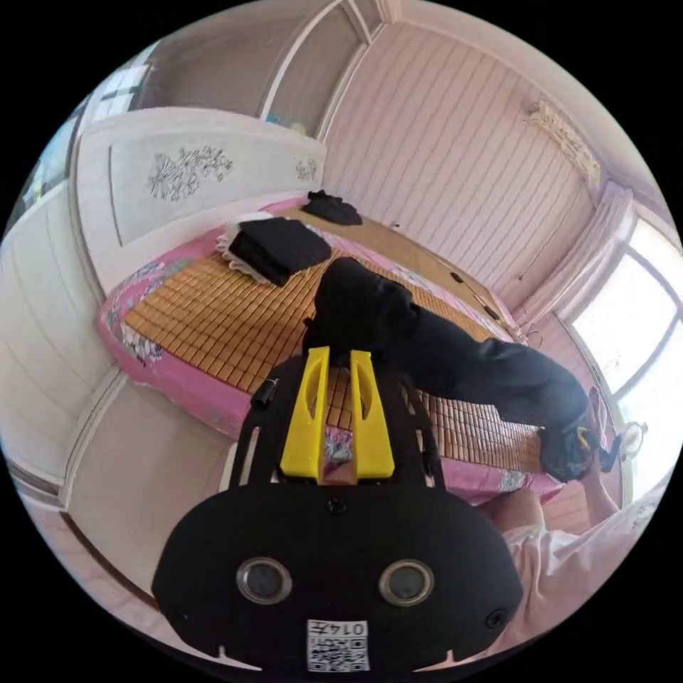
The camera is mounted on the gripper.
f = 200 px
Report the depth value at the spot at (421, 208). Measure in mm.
about 1667 mm
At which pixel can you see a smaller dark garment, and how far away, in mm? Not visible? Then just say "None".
(331, 206), 1373 mm
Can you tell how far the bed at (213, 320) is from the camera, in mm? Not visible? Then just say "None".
about 454 mm
